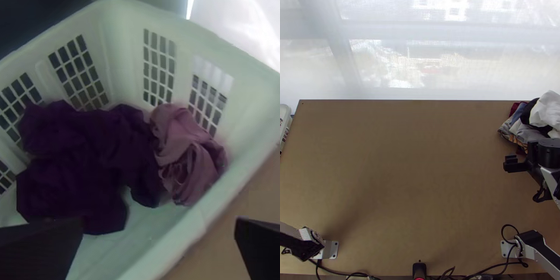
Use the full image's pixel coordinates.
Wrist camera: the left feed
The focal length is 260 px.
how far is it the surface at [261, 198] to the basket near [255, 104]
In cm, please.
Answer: Just about 13.9 centimeters.
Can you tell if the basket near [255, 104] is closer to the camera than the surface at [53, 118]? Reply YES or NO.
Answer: YES
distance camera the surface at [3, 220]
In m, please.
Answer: Estimated at 0.521 meters.
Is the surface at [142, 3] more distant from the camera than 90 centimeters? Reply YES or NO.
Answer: NO
